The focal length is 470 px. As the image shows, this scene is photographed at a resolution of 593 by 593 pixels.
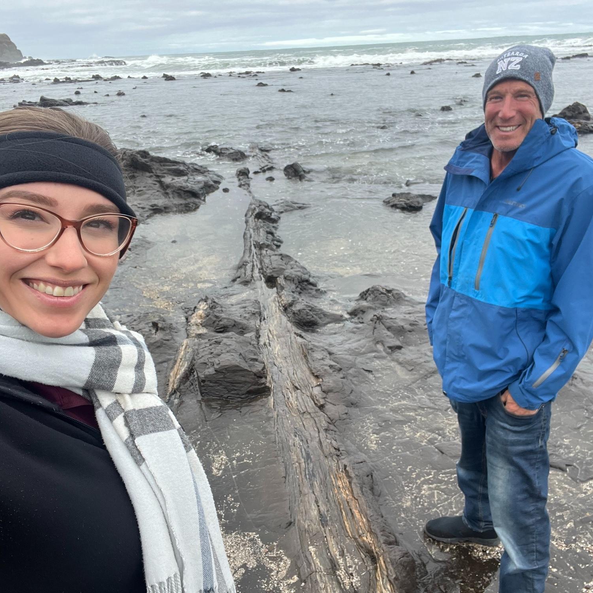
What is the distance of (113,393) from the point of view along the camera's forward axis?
4.70ft

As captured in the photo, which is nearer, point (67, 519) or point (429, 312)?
point (67, 519)

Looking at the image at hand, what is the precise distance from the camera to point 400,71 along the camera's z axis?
4940 centimetres

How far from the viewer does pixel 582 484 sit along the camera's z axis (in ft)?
11.0

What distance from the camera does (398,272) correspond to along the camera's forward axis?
23.0 feet

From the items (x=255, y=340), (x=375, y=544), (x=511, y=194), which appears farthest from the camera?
(x=255, y=340)

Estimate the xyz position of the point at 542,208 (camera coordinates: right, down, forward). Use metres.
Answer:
(1.09, -0.39, 2.07)

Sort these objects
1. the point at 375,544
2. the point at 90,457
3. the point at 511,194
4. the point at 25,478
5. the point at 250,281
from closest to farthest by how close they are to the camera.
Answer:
the point at 25,478 → the point at 90,457 → the point at 511,194 → the point at 375,544 → the point at 250,281

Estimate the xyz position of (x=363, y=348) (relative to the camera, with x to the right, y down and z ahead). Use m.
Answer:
(0.73, 0.56, 5.06)

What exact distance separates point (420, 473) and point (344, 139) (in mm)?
15555

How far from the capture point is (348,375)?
4.57 m

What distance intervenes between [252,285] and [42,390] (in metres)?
5.03

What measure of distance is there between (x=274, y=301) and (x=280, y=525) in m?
3.11

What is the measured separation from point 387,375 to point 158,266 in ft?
13.6

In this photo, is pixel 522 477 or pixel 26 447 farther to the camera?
pixel 522 477

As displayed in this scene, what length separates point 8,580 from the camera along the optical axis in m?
1.03

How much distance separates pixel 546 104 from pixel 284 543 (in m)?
2.79

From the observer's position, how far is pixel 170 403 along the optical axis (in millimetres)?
3986

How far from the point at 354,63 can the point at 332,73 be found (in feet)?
61.8

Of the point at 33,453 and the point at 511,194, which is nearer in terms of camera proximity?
the point at 33,453

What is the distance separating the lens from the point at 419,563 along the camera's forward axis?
2790 millimetres

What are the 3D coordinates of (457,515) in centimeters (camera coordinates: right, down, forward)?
(103, 140, 300)

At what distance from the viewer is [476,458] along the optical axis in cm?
270
